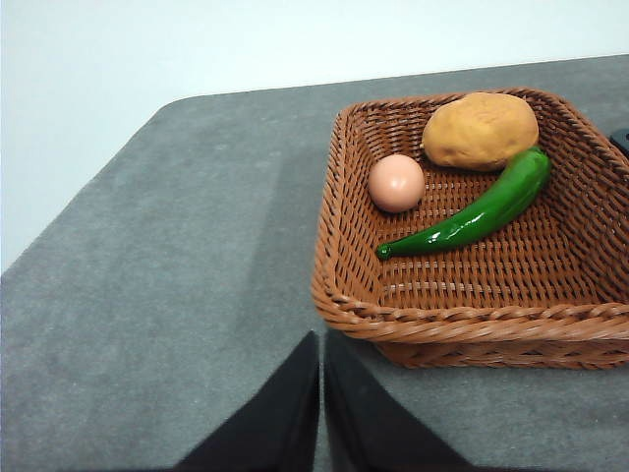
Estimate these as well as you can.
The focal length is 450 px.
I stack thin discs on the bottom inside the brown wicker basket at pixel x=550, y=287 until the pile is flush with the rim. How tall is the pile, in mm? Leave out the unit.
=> 52
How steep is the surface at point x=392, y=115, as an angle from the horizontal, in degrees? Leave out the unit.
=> 65
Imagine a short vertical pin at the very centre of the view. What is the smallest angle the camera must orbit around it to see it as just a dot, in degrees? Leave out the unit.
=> 55
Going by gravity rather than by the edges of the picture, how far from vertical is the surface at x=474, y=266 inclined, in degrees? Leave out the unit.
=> 87
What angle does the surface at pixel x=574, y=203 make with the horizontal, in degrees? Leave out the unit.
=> 66
